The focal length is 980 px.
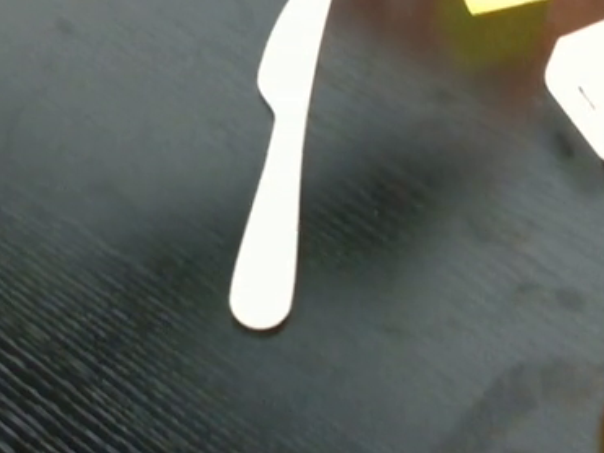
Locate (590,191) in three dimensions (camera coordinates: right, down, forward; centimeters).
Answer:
(11.2, -1.3, 40.2)

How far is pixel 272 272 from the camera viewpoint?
0.375 meters

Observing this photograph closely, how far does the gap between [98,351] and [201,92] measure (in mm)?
123

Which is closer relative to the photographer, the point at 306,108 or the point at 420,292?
the point at 420,292

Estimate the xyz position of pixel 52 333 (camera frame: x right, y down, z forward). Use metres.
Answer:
(-0.093, 0.040, 0.361)

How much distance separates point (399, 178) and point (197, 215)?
0.269 ft

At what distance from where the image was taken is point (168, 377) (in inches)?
13.96

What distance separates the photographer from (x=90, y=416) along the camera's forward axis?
0.346 metres

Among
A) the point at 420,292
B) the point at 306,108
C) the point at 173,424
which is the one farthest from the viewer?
the point at 306,108

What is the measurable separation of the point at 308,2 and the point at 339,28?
0.019 metres

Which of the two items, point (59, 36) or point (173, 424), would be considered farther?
point (59, 36)

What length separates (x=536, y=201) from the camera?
0.399 meters

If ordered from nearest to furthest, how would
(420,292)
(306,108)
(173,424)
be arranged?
(173,424) < (420,292) < (306,108)

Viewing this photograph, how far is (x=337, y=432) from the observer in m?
0.347

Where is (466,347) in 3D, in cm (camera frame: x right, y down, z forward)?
(6.0, 4.5, 36.6)

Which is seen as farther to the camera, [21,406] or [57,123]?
[57,123]

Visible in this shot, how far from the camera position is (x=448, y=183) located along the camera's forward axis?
0.401 meters

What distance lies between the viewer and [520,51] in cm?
43.6

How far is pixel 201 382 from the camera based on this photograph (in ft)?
1.162

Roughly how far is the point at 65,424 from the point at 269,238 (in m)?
0.105

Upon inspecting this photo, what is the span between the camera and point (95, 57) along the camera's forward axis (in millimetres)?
426

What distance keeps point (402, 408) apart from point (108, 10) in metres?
0.218

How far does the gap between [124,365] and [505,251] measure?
0.151 meters
